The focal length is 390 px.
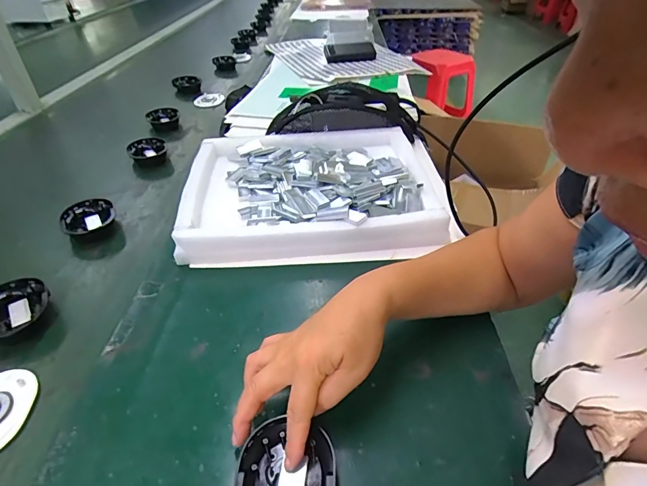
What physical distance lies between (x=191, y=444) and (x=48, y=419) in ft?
0.44

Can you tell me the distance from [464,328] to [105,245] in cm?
47.8

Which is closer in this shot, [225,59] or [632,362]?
[632,362]

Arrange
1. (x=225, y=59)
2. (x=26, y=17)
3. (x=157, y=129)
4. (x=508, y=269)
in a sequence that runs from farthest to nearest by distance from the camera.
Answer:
1. (x=26, y=17)
2. (x=225, y=59)
3. (x=157, y=129)
4. (x=508, y=269)

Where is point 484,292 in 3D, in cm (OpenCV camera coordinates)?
(16.1, 5.0, 38.5)

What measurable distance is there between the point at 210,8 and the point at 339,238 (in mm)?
2138

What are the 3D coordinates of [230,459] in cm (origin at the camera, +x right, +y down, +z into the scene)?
(-7.5, 17.4, 31.1)

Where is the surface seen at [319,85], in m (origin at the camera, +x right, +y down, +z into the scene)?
(-0.009, -0.411, 1.005)

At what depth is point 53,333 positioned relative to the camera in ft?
1.38

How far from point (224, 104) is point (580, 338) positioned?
92.5 cm

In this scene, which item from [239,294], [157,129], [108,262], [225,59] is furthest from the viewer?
[225,59]

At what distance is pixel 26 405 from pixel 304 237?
0.32 metres

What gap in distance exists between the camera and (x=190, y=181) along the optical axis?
1.889 ft

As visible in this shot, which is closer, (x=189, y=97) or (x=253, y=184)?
(x=253, y=184)

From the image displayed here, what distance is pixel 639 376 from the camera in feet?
0.64

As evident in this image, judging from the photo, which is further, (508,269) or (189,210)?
(189,210)

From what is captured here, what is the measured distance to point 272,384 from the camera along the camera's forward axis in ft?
1.02

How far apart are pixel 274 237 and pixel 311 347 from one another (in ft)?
0.68

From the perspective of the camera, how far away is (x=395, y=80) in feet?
3.31

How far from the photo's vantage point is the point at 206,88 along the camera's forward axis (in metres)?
1.01

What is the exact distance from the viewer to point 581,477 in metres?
0.20

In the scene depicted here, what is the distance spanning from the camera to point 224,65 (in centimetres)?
115.0

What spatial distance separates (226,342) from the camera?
0.41 metres
